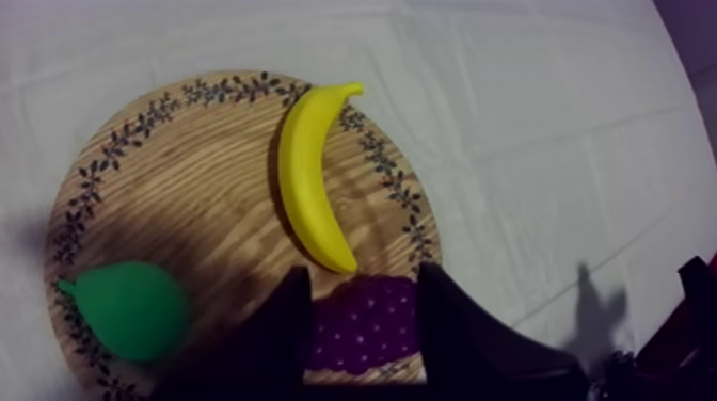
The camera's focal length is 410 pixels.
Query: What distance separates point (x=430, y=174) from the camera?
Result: 38.6 cm
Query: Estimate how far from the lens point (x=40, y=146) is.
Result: 25.9 cm
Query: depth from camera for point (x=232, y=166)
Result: 31.8 cm
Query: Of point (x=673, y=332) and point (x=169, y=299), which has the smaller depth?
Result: point (x=169, y=299)
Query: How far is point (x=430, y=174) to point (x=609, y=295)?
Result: 30.8 cm
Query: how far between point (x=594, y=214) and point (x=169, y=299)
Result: 48.7 cm
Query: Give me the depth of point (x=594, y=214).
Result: 47.0 cm
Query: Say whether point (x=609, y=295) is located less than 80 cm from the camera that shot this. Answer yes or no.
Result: yes
